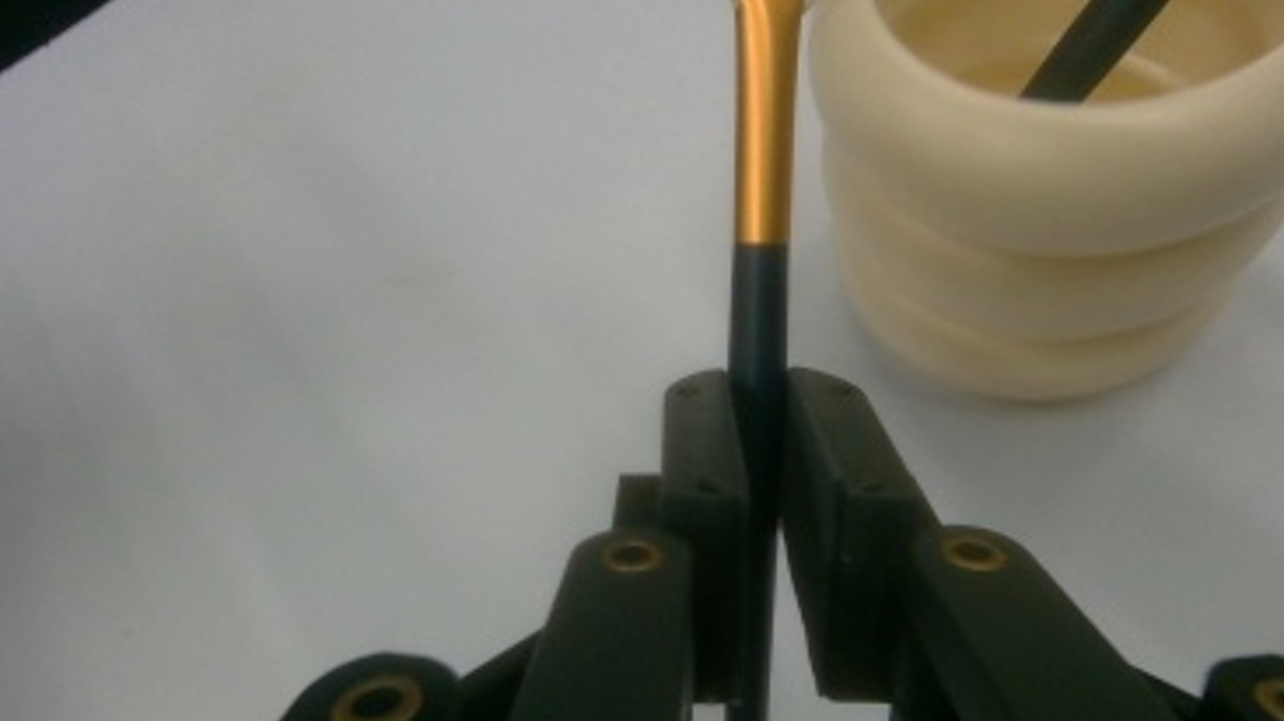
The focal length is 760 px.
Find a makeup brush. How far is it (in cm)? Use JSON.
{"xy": [1089, 64], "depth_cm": 16.4}
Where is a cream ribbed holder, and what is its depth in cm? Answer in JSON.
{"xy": [1054, 229], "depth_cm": 13.9}
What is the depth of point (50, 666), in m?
0.245
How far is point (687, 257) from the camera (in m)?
0.256
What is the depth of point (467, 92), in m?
0.321
